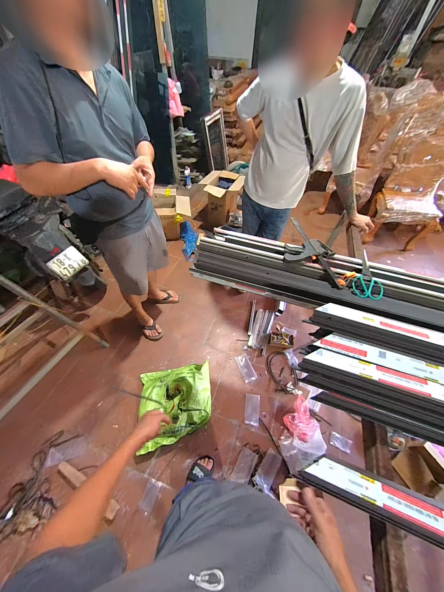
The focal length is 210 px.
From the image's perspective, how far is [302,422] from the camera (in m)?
1.226

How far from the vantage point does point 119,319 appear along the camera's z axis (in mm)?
1685

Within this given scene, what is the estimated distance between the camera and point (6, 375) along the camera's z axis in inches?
54.14

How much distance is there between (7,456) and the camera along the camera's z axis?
1089mm

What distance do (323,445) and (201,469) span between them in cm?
66.0

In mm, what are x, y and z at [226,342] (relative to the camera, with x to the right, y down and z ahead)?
(38, 362, 1614)

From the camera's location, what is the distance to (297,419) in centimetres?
121.9

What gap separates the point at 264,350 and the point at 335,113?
54.07 inches

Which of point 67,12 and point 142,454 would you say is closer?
point 67,12

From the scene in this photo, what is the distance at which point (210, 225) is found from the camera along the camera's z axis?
2311mm

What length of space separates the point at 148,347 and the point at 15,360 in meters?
0.871

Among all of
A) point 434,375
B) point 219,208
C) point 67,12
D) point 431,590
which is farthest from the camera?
point 219,208

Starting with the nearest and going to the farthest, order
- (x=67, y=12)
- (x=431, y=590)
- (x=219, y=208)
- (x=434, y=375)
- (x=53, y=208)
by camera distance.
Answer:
1. (x=434, y=375)
2. (x=67, y=12)
3. (x=431, y=590)
4. (x=53, y=208)
5. (x=219, y=208)

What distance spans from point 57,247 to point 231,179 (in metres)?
1.768

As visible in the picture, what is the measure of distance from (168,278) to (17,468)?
1.532 meters

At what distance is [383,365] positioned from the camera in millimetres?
543

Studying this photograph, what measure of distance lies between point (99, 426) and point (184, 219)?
2.133 m

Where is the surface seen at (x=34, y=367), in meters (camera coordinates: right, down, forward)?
(-1.264, 0.485, 1.393)

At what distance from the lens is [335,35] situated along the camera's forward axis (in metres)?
0.736

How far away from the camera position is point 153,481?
109.3 centimetres

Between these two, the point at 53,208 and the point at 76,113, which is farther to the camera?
the point at 53,208

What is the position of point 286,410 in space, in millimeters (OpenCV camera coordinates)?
(414, 738, 1328)

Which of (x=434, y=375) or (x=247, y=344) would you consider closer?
(x=434, y=375)
